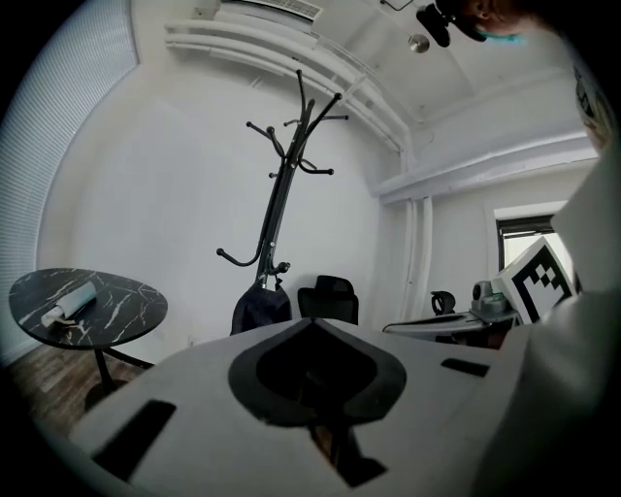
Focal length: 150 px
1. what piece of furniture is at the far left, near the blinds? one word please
table
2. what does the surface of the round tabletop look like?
it's black with thin white marble-like veins.
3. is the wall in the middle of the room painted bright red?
no, it's white
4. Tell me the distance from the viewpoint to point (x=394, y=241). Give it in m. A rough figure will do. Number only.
1.56
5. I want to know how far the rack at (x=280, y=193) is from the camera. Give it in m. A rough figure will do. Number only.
0.40
